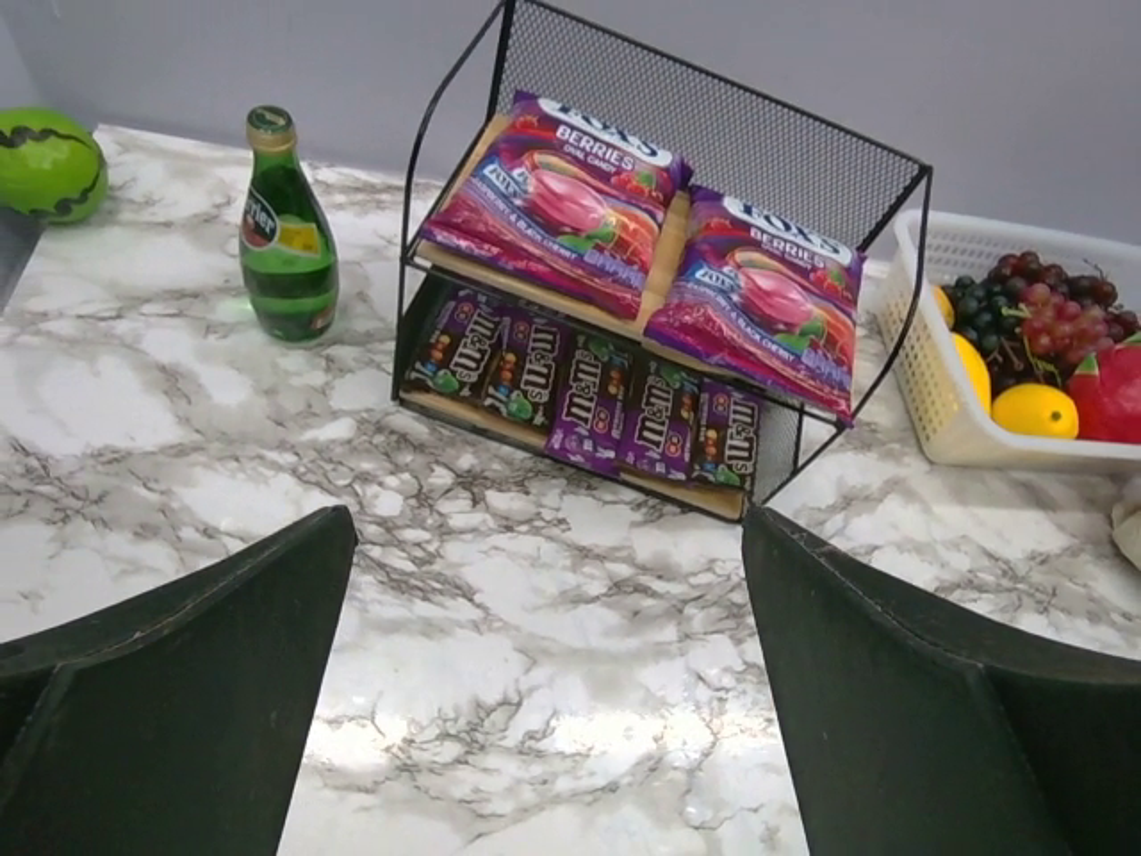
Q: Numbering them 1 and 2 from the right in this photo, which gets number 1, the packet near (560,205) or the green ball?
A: The packet
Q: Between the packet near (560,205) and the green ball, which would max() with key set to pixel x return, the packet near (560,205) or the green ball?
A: The packet
